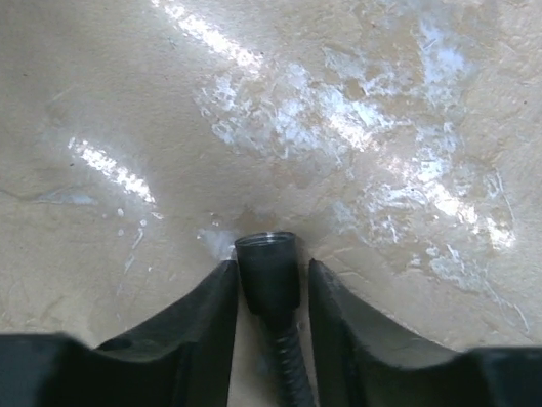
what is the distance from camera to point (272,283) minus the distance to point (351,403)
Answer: 8.0 cm
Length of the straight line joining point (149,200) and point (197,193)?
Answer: 1.9 cm
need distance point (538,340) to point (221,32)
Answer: 16.3 cm
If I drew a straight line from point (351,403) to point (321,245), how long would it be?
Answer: 9.1 cm
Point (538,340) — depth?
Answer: 14.4 cm
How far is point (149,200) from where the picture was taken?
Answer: 15.6 cm
